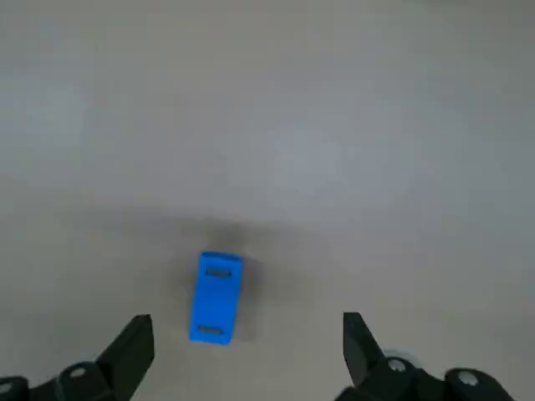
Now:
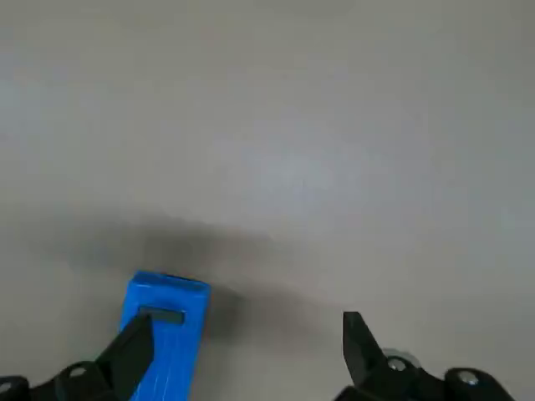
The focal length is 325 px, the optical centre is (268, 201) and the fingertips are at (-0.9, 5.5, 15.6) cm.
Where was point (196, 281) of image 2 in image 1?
[237, 256]
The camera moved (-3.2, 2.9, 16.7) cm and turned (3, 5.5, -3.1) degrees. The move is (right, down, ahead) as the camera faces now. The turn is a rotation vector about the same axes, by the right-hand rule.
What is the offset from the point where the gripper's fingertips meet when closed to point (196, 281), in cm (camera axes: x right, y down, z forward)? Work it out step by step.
In image 1: (237, 256)
Lens distortion: small
Corrected for the turn = (237, 256) rotated by (-3, -5.5, 3.1) degrees = (201, 272)
Parallax in y = 272 - 281 = -9 px, too small to triangulate
Depth: about 23.4 cm
Right of the camera = (x - centre x) * depth / focal length = (196 - 268) * 23.4 / 325 = -5.2 cm
Down from the camera = (y - centre y) * depth / focal length = (281 - 201) * 23.4 / 325 = 5.8 cm
From the fingertips = (right, down, depth) - fingertips = (-5.2, 5.8, 23.4) - (-0.9, 5.5, 15.6) = (-4.3, 0.3, 7.8) cm
Between the fingers? no
